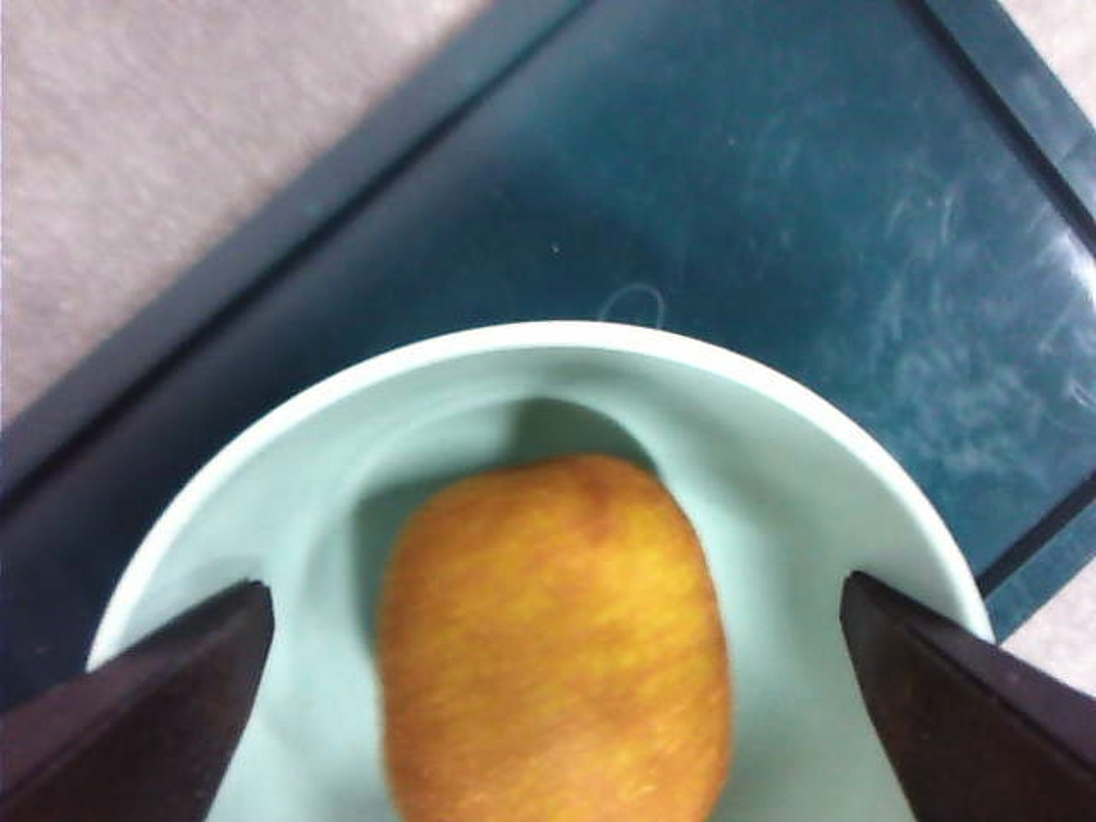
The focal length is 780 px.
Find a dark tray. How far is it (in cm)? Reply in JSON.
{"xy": [839, 189], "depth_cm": 16.2}
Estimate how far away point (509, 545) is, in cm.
11.7
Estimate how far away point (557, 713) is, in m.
0.111
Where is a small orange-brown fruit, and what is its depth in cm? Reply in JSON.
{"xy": [553, 649], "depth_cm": 11.2}
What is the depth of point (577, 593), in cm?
11.3
